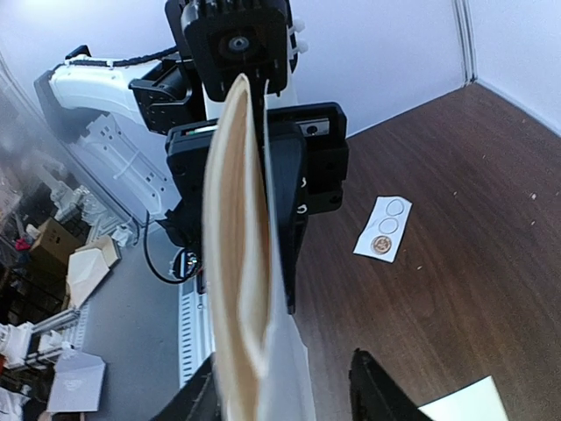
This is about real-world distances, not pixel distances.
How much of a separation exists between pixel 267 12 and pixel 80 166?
72.0cm

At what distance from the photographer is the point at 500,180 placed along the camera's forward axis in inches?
16.44

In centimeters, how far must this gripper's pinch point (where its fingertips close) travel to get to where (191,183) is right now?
10.8

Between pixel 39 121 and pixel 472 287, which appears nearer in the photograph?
pixel 472 287

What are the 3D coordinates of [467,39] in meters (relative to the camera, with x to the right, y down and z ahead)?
(0.462, -0.426, 0.570)

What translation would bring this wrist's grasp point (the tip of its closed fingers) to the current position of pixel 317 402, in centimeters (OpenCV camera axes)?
(4.1, 19.5, 23.5)

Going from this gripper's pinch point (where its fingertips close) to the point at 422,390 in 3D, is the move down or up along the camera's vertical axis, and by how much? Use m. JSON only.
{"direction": "down", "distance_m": 0.164}

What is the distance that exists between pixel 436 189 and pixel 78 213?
1.344m

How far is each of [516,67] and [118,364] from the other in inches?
41.73

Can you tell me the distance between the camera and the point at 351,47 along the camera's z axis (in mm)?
575

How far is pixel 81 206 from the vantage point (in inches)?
42.97

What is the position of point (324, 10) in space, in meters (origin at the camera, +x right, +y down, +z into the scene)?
(0.082, -0.403, 0.513)

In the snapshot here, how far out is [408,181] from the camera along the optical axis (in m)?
0.504

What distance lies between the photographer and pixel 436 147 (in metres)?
0.529

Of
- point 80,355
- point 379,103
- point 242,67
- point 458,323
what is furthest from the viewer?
point 379,103

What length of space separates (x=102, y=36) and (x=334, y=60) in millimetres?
489

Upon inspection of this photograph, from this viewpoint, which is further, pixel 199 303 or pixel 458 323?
pixel 199 303

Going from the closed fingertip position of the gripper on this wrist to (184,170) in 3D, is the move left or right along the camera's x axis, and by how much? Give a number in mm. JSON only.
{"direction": "left", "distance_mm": 54}

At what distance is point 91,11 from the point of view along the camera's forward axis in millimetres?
400

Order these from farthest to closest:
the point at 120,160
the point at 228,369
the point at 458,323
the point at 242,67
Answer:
the point at 120,160, the point at 458,323, the point at 242,67, the point at 228,369

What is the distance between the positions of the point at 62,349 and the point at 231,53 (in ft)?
2.647

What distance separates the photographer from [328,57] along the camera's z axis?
22.87 inches

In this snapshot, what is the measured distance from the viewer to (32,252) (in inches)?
82.07

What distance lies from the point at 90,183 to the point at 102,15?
1.338 feet

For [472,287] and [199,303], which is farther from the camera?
[199,303]

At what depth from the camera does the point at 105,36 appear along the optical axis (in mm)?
441

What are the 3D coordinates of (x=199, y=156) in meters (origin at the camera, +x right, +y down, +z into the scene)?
(-0.043, -0.026, 0.145)
